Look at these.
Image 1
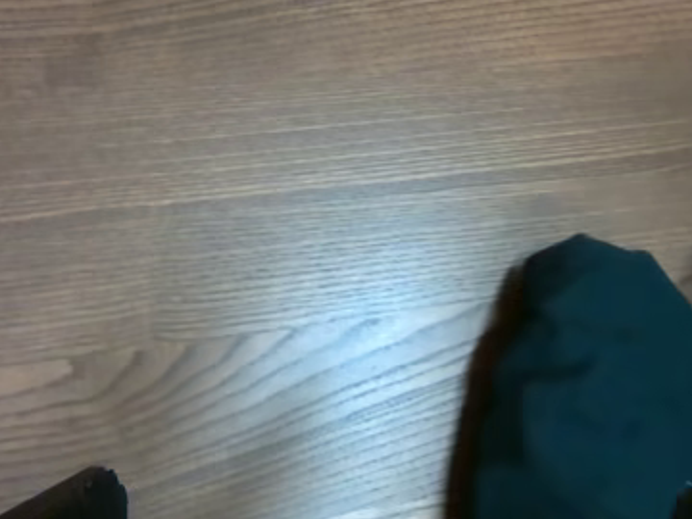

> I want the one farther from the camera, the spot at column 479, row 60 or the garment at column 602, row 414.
spot at column 479, row 60
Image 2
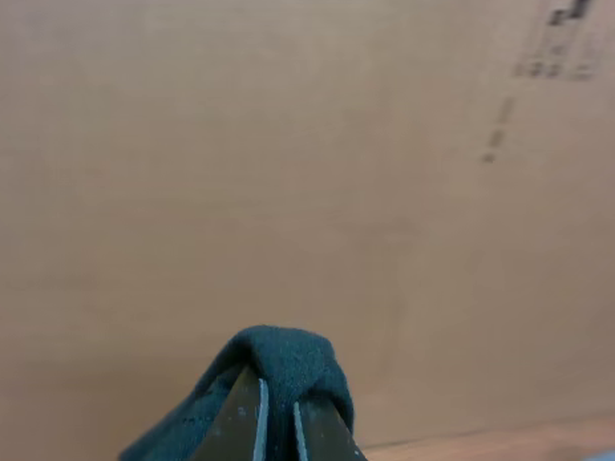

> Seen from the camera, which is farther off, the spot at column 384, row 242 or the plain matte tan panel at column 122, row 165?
spot at column 384, row 242
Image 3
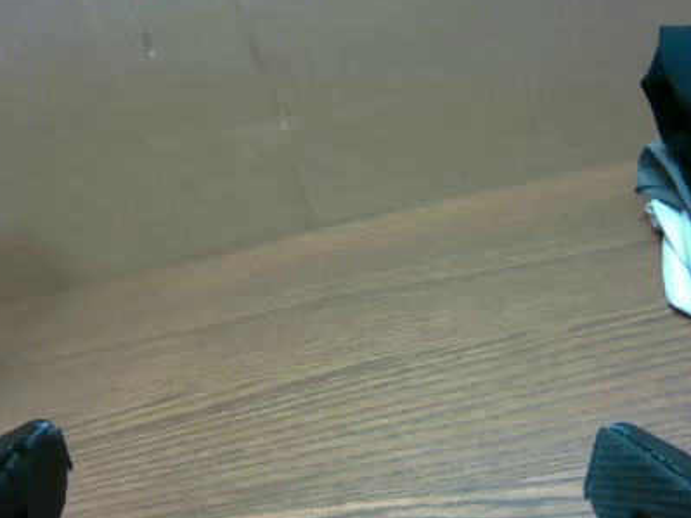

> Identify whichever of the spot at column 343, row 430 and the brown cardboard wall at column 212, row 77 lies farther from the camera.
brown cardboard wall at column 212, row 77
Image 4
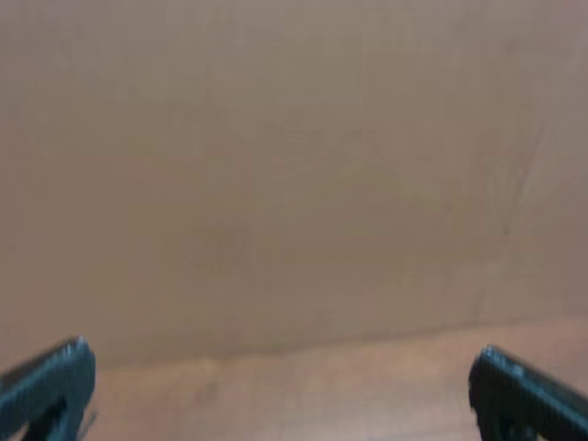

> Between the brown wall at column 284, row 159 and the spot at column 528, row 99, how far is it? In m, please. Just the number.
0.288
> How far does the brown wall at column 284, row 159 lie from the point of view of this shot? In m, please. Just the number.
0.446
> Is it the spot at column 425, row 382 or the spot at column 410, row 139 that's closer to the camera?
spot at column 410, row 139
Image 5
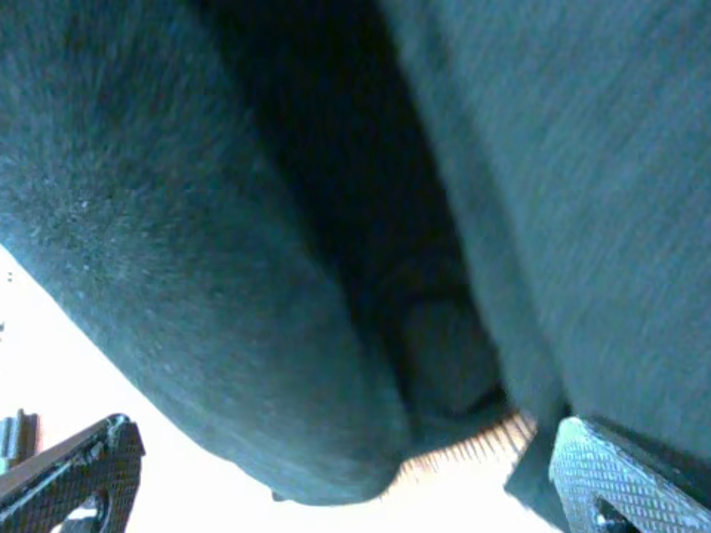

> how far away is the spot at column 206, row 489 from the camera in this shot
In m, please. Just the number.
0.318
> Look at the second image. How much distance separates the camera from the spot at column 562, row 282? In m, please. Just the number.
0.672
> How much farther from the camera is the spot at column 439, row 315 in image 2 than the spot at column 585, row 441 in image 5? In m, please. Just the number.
0.546
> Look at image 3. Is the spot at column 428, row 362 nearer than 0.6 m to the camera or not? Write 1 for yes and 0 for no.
1
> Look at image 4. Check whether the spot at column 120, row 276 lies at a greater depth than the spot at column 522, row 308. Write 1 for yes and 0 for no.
0
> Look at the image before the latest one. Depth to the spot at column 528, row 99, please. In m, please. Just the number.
0.458
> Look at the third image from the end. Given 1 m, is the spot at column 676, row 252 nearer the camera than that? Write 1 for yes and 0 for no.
1
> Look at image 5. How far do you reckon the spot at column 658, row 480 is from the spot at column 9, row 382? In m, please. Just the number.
0.563
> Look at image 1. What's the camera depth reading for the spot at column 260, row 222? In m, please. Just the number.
0.416
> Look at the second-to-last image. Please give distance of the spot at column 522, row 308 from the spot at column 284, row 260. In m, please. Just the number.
0.431
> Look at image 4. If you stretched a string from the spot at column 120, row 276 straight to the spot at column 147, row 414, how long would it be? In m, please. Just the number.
0.200
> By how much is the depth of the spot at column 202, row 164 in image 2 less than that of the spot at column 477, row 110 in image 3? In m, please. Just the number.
0.166
